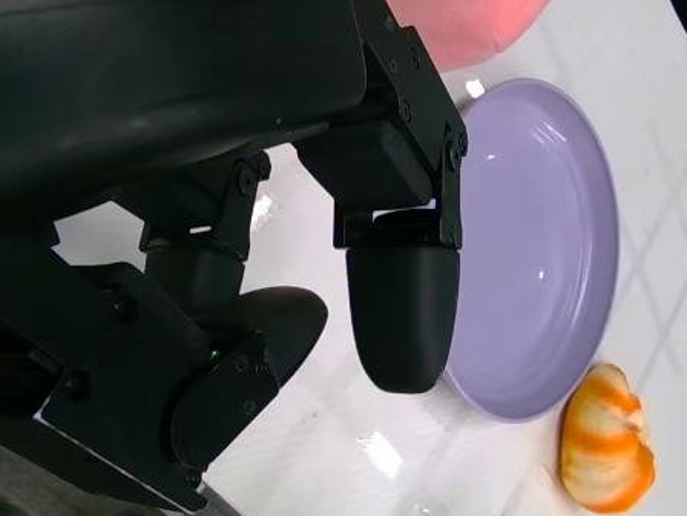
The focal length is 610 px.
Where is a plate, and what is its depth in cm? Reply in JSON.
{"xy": [540, 254], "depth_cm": 40.5}
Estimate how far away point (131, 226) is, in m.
0.222
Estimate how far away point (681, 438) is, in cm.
60.0
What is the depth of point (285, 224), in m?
0.270
